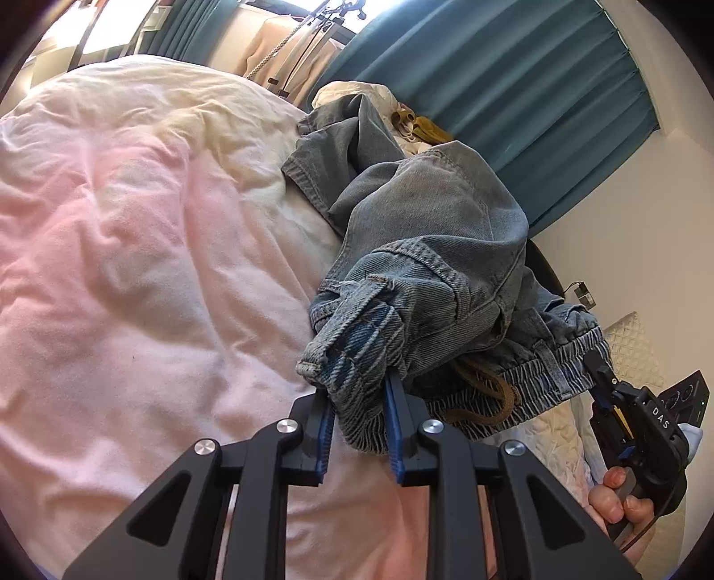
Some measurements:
What's the camera's distance to pixel (580, 236)?
Answer: It's about 1.324 m away.
Is pixel (277, 410) nearer to the camera than pixel (399, 318), or the other way round?
Answer: Pixel (399, 318) is in front.
How far is pixel (151, 420) from me, looking through this camera?
Answer: Maybe 0.100 m.
